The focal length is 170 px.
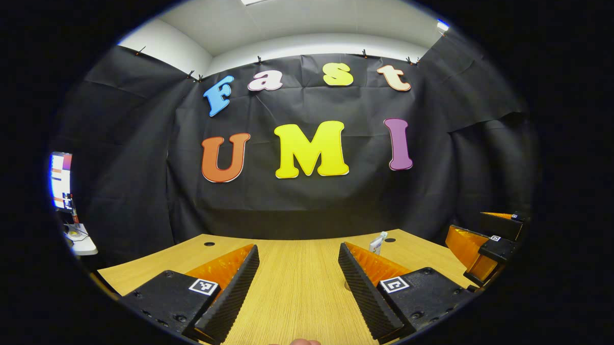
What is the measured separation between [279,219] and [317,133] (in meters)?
0.384

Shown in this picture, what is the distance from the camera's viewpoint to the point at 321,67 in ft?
2.062

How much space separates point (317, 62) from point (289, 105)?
330 millimetres

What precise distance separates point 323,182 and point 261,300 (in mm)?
457

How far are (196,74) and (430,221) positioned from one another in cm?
157.3

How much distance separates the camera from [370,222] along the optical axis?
571 millimetres

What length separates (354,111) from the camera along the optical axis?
0.603m

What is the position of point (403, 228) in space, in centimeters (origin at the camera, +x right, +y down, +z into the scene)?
(42.3, 26.9, 57.6)

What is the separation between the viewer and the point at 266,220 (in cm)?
55.1

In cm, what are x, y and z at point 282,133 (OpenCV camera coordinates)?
(-9.3, -17.1, 59.7)

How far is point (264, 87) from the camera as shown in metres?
0.636

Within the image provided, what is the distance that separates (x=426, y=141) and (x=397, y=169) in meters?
0.236

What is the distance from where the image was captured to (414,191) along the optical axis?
1.898 ft

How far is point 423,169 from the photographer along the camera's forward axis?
1.908ft

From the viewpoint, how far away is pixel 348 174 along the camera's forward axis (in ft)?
1.880

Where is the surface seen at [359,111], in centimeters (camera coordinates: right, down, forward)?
(21.8, -28.7, 60.2)

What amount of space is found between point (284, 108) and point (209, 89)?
0.466m

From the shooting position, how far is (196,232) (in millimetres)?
541
